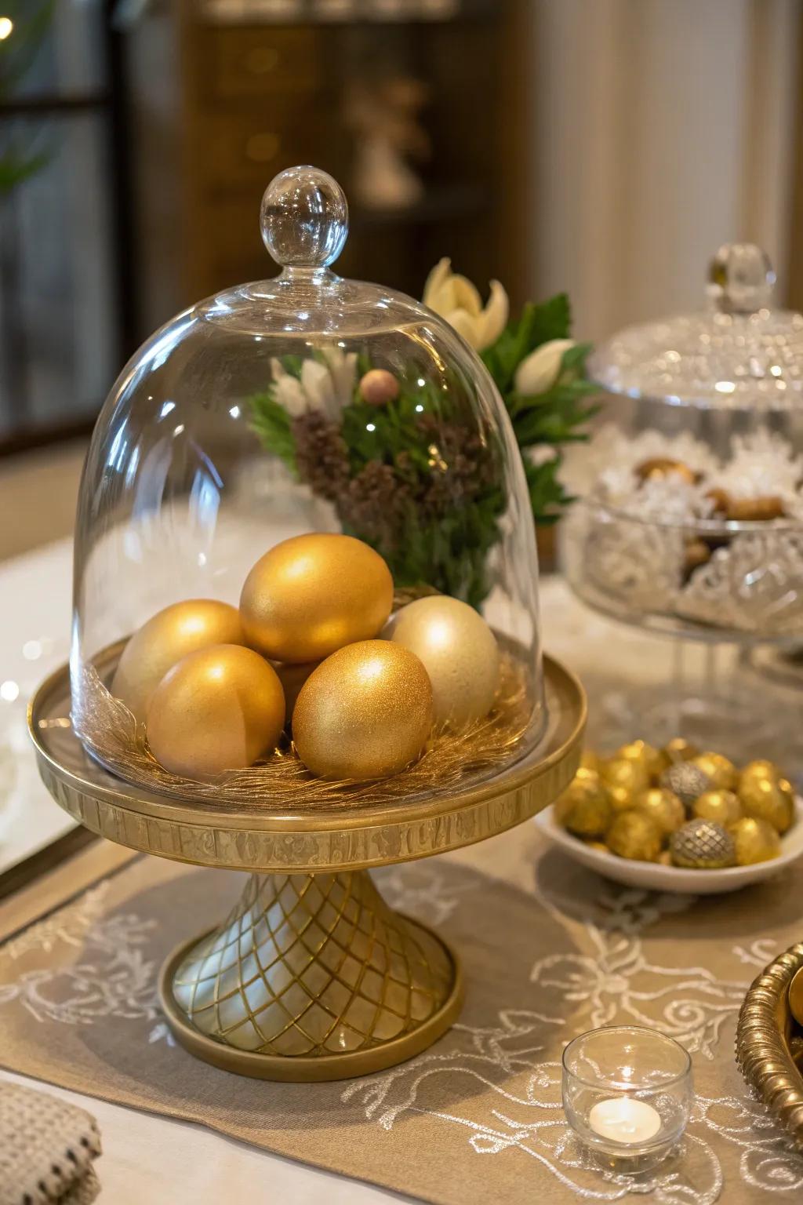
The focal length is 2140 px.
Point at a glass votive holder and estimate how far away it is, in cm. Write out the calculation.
Pixel: (626, 1094)
Opposite edges: (613, 1025), (642, 1170)
Size in the image = sqrt((642 - 613)**2 + (1170 - 1025)**2) = 148 px
True size ~ 6.2 cm
Distance = focal length * true size / size in the image = 2140 * 6.2 / 148 = 89.6 cm
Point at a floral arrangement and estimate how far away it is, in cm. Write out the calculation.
Pixel: (430, 435)
Opposite edges: (310, 486), (584, 373)
Size in the image = sqrt((584 - 310)**2 + (486 - 373)**2) = 296 px
True size ~ 14.7 cm
Distance = focal length * true size / size in the image = 2140 * 14.7 / 296 = 106.3 cm
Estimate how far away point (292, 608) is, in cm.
94.4
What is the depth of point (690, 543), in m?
1.239
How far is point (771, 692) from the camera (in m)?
1.402
